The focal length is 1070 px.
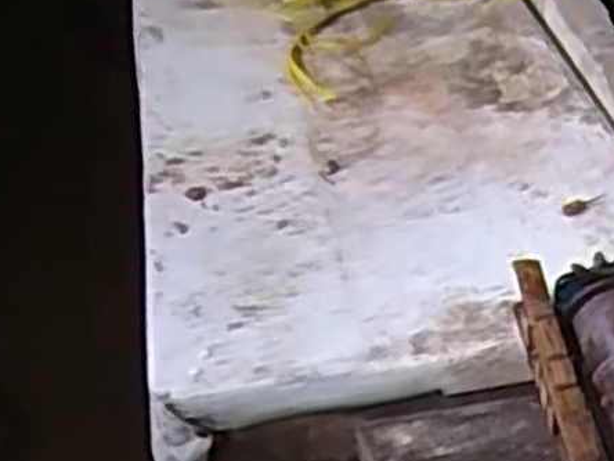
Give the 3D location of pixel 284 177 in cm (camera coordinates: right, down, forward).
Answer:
(-2.2, -5.6, 119.0)

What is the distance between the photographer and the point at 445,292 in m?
1.01

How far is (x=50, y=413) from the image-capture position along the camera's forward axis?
5.232 ft

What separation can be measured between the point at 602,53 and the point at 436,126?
0.33 metres

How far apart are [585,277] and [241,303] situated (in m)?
0.45

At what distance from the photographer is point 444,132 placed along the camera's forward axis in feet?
4.13

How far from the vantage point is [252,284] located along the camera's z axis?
103.8cm

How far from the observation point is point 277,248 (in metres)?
1.08

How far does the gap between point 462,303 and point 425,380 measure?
0.306ft

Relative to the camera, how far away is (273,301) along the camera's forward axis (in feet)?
3.34

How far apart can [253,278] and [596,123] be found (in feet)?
1.58

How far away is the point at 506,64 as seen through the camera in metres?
1.42

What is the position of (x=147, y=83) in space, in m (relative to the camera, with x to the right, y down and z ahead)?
(-0.185, -0.175, 1.358)

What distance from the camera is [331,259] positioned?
3.472ft

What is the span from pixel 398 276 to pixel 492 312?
10.4 centimetres

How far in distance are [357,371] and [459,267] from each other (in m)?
0.17

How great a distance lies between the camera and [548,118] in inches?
50.63

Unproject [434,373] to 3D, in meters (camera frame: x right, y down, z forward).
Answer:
(0.112, 0.126, 0.945)
